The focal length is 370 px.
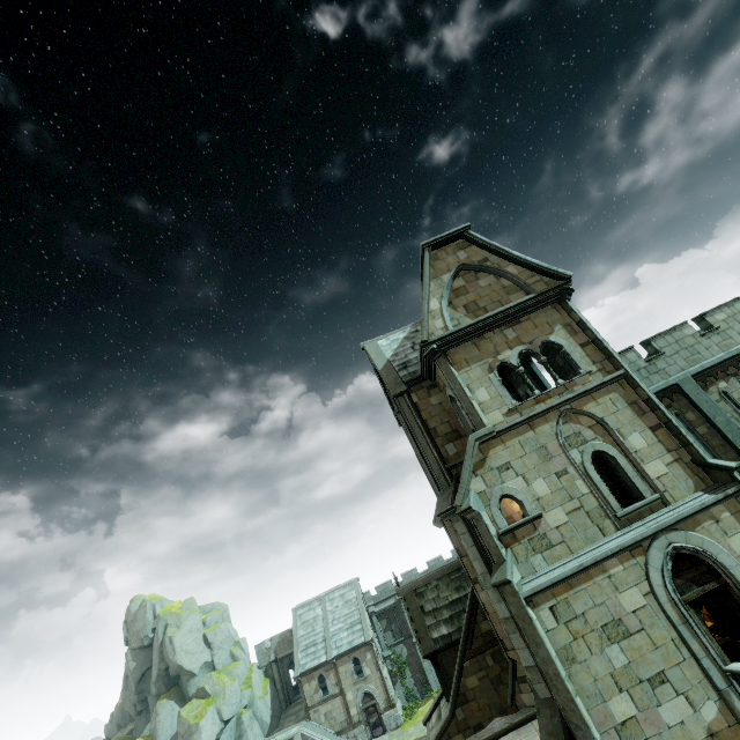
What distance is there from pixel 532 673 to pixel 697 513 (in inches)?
279

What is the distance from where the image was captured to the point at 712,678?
9367 mm

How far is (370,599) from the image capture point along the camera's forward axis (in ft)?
158

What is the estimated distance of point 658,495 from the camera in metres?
11.5

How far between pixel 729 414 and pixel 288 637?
49.0 m

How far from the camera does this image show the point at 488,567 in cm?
1300

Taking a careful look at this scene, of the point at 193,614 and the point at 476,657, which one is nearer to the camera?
the point at 476,657

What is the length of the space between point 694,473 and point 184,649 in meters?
51.4

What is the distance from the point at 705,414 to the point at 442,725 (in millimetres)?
17986

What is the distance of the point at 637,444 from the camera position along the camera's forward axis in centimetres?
1232

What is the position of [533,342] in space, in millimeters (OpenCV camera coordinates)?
(6401, -1063, 14477)

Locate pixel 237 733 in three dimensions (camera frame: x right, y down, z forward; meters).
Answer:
(-13.25, 36.39, 37.03)

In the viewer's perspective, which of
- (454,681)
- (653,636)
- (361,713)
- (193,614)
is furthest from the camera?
(193,614)

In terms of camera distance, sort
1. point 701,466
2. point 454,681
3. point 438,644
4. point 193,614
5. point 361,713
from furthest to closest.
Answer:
1. point 193,614
2. point 361,713
3. point 438,644
4. point 454,681
5. point 701,466

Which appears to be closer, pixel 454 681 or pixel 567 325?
pixel 567 325

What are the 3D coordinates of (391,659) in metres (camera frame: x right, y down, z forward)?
(2.41, 32.63, 41.69)

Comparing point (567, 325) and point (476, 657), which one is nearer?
point (567, 325)

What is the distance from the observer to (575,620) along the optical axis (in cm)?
1030

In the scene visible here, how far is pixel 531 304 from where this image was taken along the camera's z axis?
588 inches

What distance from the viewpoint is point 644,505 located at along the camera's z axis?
1148cm

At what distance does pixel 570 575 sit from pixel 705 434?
897cm

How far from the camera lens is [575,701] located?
30.8 feet

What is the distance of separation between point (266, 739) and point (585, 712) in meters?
42.5
